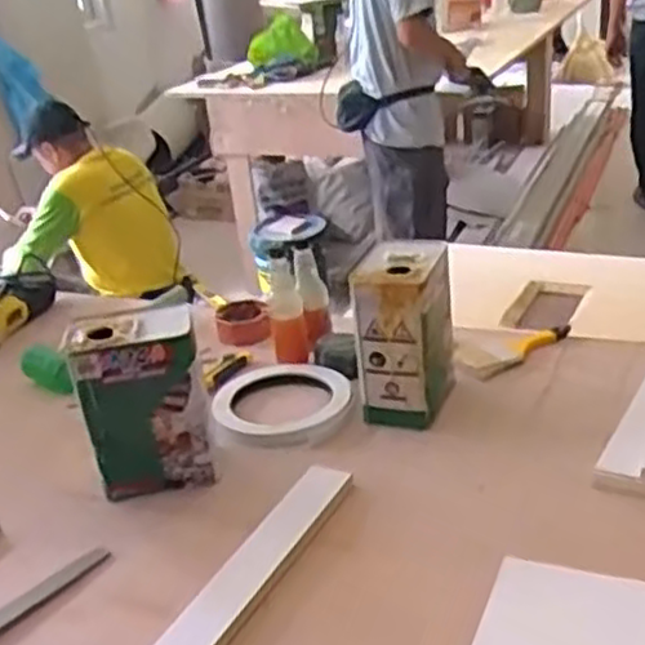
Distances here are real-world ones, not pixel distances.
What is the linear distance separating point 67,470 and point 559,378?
2.390ft

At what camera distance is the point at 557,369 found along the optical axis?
1.355 metres

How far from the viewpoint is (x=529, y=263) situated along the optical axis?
1.782 meters

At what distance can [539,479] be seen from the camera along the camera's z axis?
1.126 m

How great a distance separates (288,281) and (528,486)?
1.691 feet

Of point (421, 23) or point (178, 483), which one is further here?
point (421, 23)

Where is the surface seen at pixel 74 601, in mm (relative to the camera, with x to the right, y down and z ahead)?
(-290, 326, 1026)

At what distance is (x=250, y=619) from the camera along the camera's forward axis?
3.084ft

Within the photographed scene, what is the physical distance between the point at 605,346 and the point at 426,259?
1.236ft

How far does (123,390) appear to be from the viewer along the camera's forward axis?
113.7 cm

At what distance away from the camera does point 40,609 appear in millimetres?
1018

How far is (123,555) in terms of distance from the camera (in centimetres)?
108.2

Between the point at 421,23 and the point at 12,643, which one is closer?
the point at 12,643

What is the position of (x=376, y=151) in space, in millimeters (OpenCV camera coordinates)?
(164, -515, 2745)

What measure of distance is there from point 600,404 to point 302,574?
0.522 metres

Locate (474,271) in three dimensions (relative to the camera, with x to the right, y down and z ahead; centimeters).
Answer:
(30.3, -10.1, 178.0)

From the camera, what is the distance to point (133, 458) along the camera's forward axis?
1161 mm

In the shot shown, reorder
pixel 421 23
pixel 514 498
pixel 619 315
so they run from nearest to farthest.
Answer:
pixel 514 498, pixel 619 315, pixel 421 23

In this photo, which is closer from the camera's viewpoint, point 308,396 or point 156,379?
point 156,379

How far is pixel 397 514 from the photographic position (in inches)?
42.52

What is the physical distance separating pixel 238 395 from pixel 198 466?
200 millimetres

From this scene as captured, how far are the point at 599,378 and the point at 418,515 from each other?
1.355 feet

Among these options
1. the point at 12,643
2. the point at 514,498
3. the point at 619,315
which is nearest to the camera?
the point at 12,643
